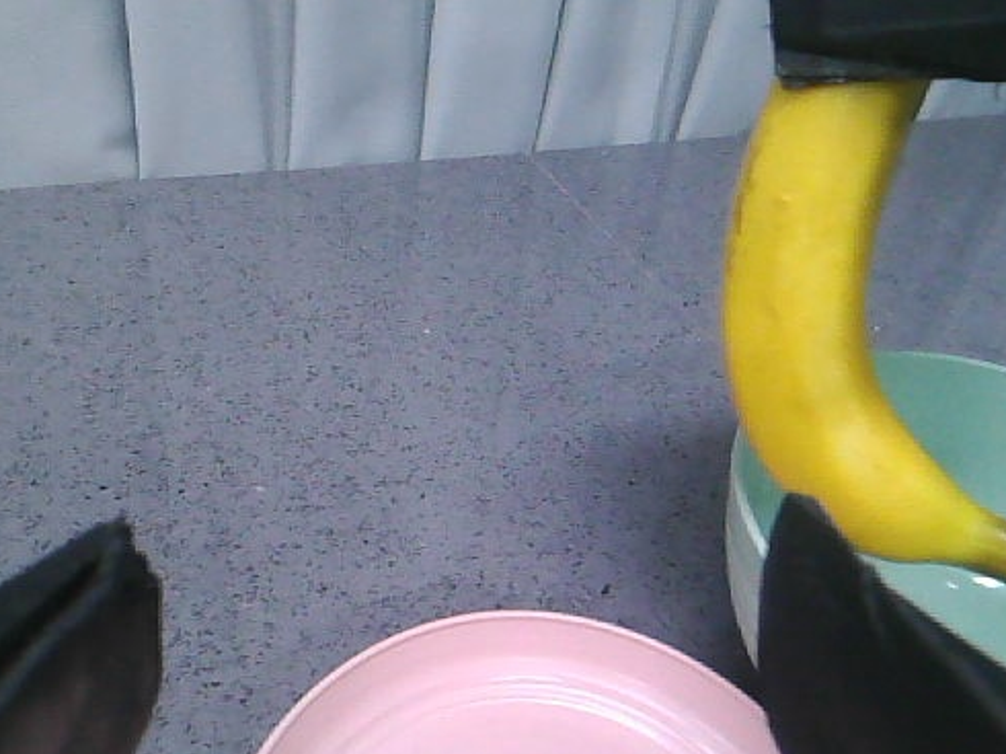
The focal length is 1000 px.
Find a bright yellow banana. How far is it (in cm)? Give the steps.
Position in the image: (822, 424)
Opposite edges: (787, 90), (918, 559)
Span in the image = √((918 - 787)² + (559 - 90)²) = 487 px
Actual span ≈ 13.6 cm
Distance = focal length · actual span / span in the image = 1000 · 13.6 / 487 = 27.9 cm
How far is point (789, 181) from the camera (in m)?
0.272
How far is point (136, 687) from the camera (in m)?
0.098
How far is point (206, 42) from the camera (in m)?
0.598
